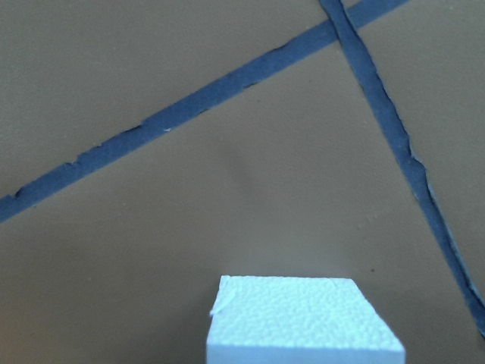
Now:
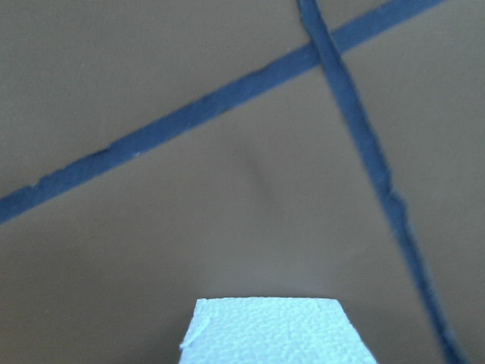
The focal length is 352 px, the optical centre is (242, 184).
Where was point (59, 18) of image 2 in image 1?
out of view
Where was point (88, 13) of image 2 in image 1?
out of view
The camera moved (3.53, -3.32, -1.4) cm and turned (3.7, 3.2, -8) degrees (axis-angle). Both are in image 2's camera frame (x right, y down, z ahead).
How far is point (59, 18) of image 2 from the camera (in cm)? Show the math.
In image 1: out of view, so can't triangulate
Depth by eye ≈ 16.4 cm
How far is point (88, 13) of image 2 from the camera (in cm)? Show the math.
In image 1: out of view, so can't triangulate
Depth by eye ≈ 16.4 cm
